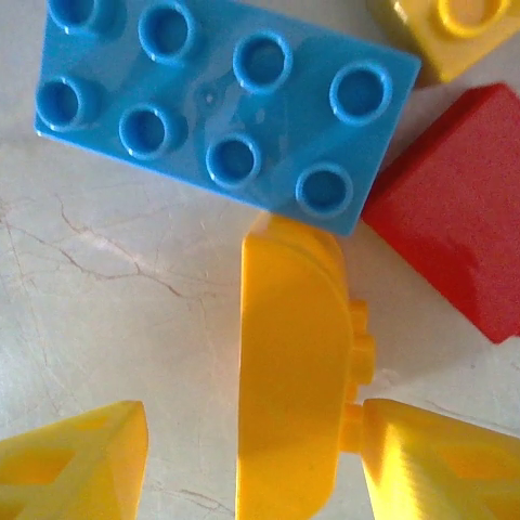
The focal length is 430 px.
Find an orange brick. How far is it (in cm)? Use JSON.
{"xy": [288, 368], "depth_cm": 7.9}
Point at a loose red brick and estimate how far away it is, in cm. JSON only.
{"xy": [478, 238], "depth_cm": 7.7}
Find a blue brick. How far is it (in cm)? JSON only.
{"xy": [229, 108], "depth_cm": 7.1}
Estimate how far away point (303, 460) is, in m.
0.086
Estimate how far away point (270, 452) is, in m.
0.086
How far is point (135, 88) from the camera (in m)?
0.072
